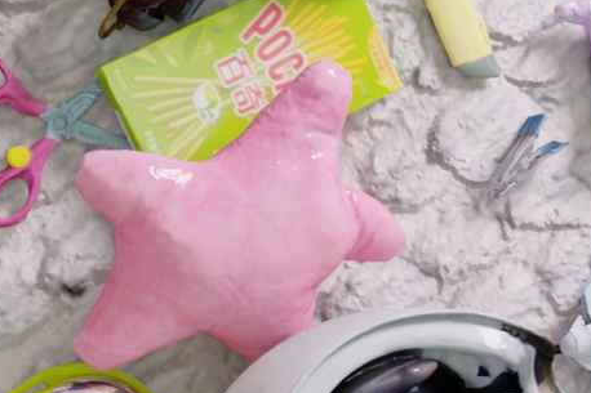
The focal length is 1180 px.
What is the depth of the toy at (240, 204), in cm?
63.6
